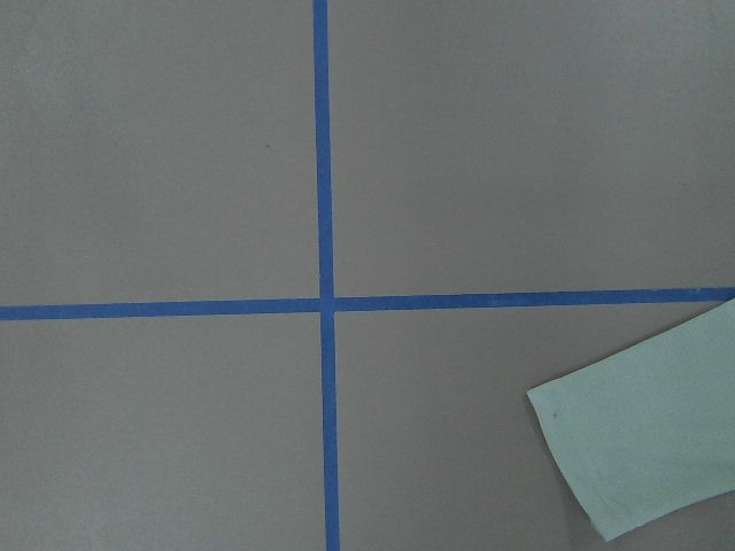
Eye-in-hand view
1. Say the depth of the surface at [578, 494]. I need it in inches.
15.0
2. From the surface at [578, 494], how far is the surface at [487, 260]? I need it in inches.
7.0
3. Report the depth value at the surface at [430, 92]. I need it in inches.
14.8
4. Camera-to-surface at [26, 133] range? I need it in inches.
14.6
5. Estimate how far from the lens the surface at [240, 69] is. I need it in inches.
14.7
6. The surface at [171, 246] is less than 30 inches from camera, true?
yes
